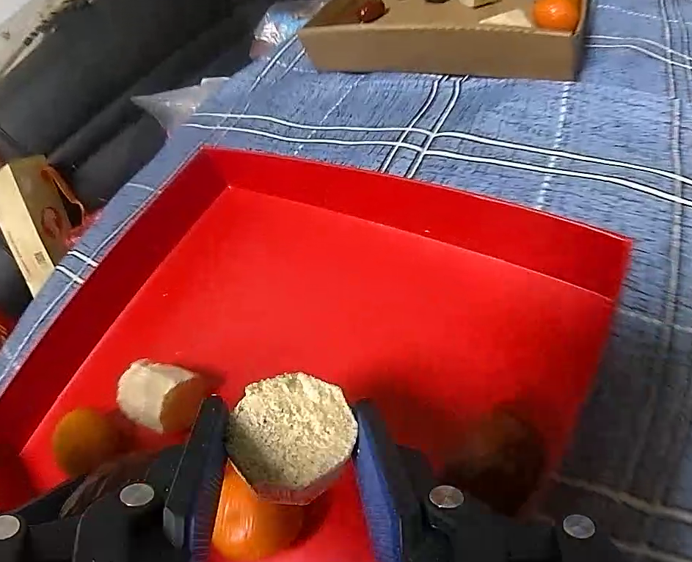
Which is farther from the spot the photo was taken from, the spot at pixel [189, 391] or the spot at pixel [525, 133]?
The spot at pixel [525, 133]

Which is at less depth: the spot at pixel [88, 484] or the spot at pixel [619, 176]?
The spot at pixel [88, 484]

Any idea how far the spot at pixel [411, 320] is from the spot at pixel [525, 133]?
131 mm

